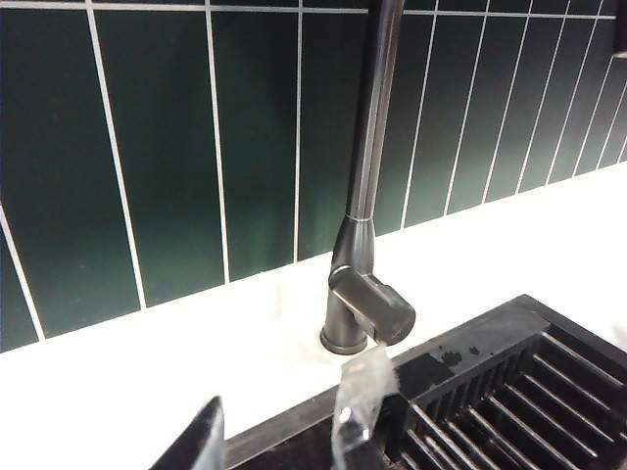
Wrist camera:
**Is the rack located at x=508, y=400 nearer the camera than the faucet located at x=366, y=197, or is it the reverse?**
faucet

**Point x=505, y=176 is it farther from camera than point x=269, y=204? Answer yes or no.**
Yes.

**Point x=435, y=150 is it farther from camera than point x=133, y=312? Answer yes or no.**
Yes.

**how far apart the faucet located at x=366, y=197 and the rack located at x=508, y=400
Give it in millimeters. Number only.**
292

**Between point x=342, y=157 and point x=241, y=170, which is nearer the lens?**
point x=241, y=170

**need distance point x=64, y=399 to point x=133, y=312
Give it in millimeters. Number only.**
86

